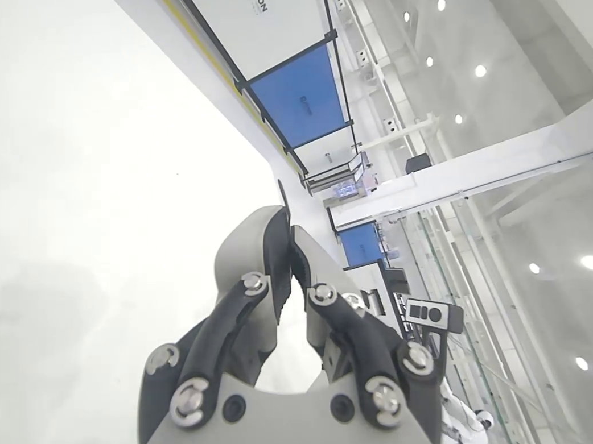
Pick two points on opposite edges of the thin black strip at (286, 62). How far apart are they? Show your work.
Physical span ~ 92.5 cm
Endpoints: (244, 87), (336, 33)
Span in the image = sqrt((336 - 244)**2 + (87 - 33)**2) = 107 px
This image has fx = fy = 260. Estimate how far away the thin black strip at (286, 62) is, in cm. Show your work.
Depth = focal length * physical span / span in the image = 260 * 92.5 / 107 = 224.8 cm
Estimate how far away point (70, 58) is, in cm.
24.1
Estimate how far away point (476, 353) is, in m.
4.462
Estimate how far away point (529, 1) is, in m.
2.712
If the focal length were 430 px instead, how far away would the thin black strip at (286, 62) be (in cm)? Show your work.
Depth = focal length * physical span / span in the image = 430 * 92.5 / 107 = 371.7 cm
